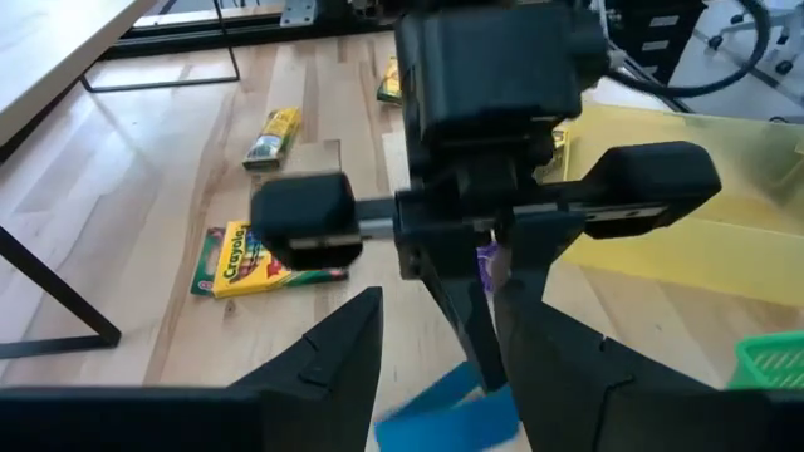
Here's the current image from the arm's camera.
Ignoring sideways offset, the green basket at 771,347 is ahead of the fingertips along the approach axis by 7.2 centimeters.
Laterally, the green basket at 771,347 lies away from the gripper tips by 17.1 centimeters right.
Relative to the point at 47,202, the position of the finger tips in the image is lower.
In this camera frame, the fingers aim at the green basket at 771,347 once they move down.
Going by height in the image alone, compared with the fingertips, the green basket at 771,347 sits lower.
